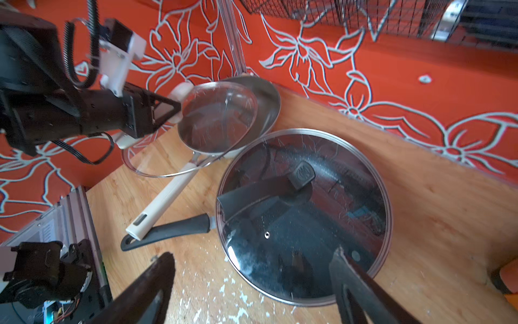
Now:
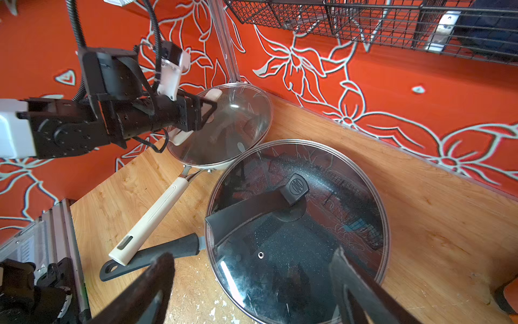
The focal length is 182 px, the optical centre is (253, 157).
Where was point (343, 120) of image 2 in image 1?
[349, 110]
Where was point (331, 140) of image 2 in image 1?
[336, 130]
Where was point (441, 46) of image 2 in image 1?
[446, 34]
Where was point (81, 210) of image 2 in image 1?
[96, 196]
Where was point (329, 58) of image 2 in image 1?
[336, 48]
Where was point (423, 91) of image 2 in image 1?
[430, 80]
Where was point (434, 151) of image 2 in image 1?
[439, 140]
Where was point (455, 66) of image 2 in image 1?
[462, 55]
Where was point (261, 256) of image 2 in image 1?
[267, 236]
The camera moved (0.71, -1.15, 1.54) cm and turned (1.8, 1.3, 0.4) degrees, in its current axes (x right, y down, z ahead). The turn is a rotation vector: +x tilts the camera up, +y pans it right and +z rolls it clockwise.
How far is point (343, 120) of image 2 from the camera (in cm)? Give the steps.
Match in image 1: (349, 110)
Lens distortion: small
Corrected for the turn = (349, 110) rotated by (-1.8, -1.3, -0.4) degrees = (343, 116)
Disparity in y = 116 − 120 = -4 px, too small to triangulate
Estimated depth ≈ 54.3 cm
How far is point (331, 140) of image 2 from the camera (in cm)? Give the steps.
Match in image 1: (336, 130)
Lens distortion: small
Corrected for the turn = (336, 130) rotated by (-1.8, -1.3, -0.4) degrees = (331, 136)
Disparity in y = 136 − 140 = -4 px, too small to triangulate
Estimated depth ≈ 50.9 cm
